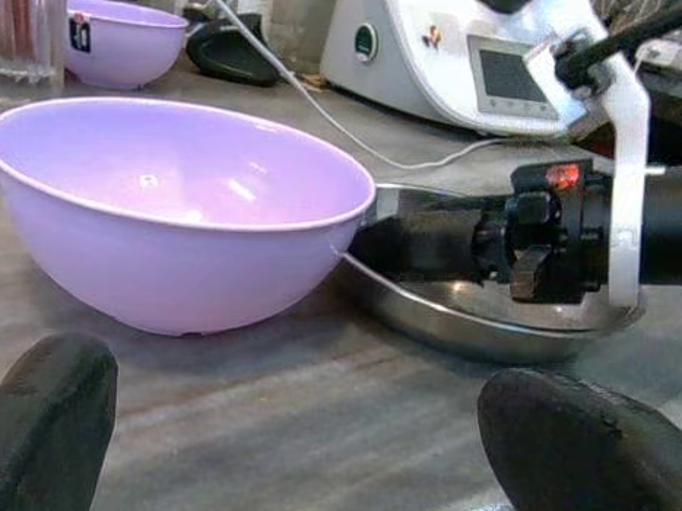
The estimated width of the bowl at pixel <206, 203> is 5 inches.
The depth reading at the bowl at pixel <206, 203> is 11 inches.
